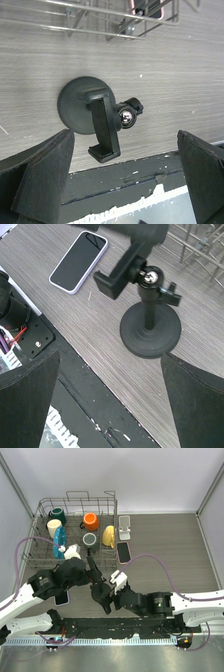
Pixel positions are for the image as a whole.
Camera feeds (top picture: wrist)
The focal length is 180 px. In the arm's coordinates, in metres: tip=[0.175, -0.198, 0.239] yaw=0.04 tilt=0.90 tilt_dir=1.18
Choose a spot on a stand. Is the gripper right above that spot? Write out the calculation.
Stand: pixel (85, 110)
Spot straight below the gripper: (109, 128)
Gap right in the picture ≈ 0.019 m, after correcting for the viewing angle (in raw pixels, the point is left of the landing spot)
Gap up in the picture ≈ 0.007 m
Picture right, in the arm's axes = (cos(yaw), sin(yaw)) = (cos(0.04), sin(0.04)) = (0.999, 0.040)
Picture up, in the arm's axes = (-sin(yaw), cos(yaw)) = (-0.040, 0.999)
Move = gap right · picture right + gap up · picture up = 0.019 · (0.999, 0.040) + 0.007 · (-0.040, 0.999) = (0.019, 0.008) m
Goal = tip + move = (0.175, -0.198) + (0.019, 0.008) = (0.194, -0.190) m
Length of the move = √(0.019² + 0.008²) = 0.021 m
Lined up (within 0.02 m)? 0.021 ≥ 0.02, so no
